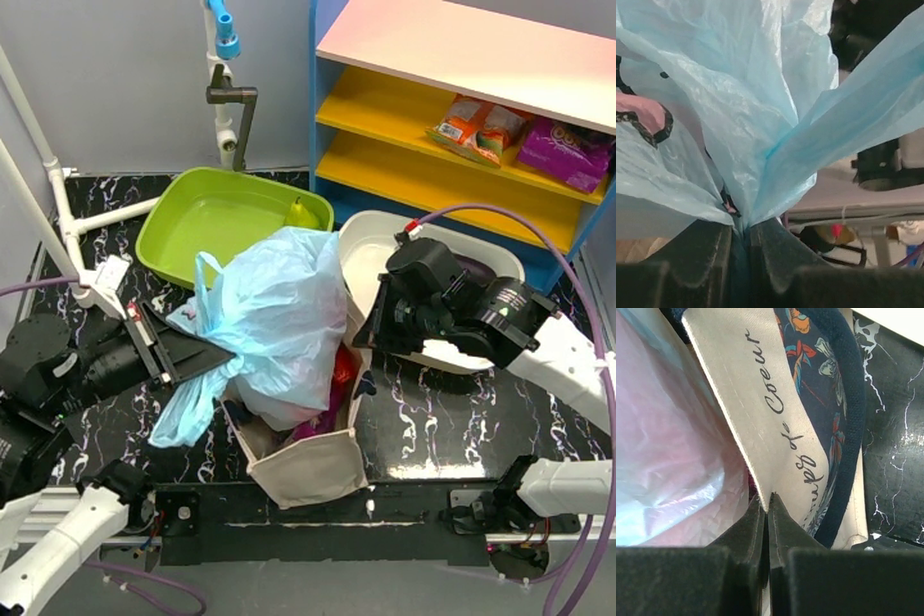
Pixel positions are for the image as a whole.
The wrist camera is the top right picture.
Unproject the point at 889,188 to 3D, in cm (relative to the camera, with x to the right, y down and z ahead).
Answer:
(17.6, 5.1, 58.3)

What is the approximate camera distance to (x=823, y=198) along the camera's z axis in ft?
2.86

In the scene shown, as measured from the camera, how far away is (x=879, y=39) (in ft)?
1.03

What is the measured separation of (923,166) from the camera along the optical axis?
54.4cm

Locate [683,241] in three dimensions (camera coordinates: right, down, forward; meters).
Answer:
(-0.021, 0.021, 0.090)

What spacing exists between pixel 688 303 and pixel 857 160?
562 mm

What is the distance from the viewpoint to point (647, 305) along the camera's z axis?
0.03 meters

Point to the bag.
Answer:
(642, 47)

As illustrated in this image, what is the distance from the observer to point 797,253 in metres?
0.08

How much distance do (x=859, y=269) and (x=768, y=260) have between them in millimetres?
47

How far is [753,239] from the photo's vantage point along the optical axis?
0.09 meters

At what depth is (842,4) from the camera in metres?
0.31

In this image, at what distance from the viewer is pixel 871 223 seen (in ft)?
2.86
